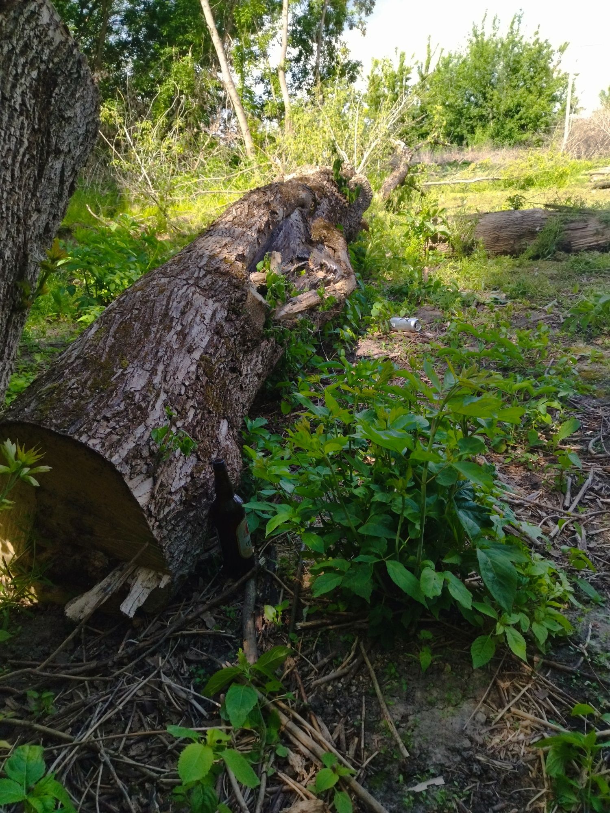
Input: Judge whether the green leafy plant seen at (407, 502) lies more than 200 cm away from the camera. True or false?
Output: False
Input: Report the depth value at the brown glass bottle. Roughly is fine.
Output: ~141 cm
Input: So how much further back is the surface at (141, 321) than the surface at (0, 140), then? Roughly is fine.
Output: ~49 cm
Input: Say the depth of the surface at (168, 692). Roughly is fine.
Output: ~124 cm
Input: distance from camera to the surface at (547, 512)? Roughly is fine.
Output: ~152 cm
